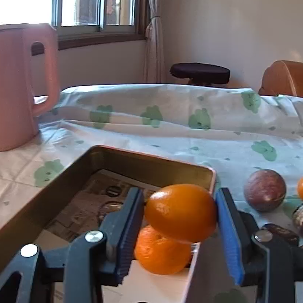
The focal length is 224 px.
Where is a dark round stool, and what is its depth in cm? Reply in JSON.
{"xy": [200, 72], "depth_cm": 199.3}
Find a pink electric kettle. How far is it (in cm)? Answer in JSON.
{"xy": [10, 87], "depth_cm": 28.6}
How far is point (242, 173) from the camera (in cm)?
29.7
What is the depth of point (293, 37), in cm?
206.1
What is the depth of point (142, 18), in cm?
209.8
